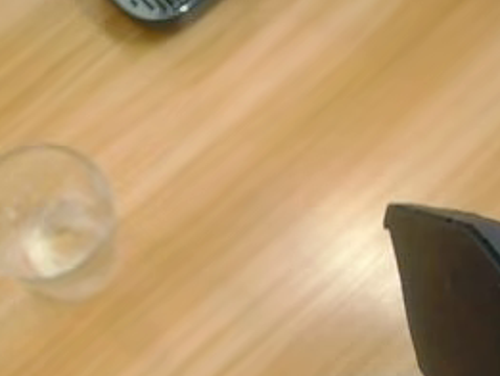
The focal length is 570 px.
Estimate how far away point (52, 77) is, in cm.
38.2
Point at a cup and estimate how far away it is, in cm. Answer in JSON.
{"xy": [43, 215], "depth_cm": 36.1}
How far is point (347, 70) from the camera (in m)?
0.381
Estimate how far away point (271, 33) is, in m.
0.386
